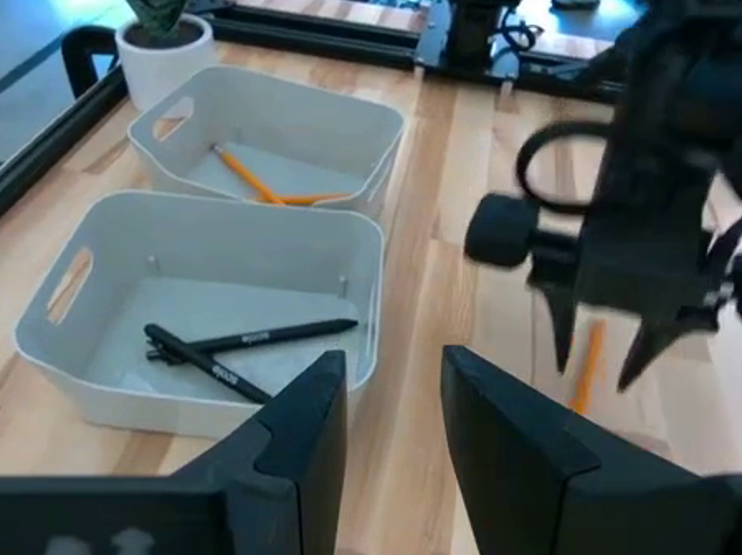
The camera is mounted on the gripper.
Question: For alignment with the pen tray at pixel x=210, y=266, is a left correction of the hand required? Write 1 for yes and 0 for no.
Answer: 1

Question: fingertips to the pencil at pixel x=228, y=157 under 9 inches? Write 1 for yes and 0 for no.
Answer: 0

Question: does the gripper need to shift left to line up with the black pen at pixel x=162, y=337
Write 1 for yes and 0 for no.
Answer: 1

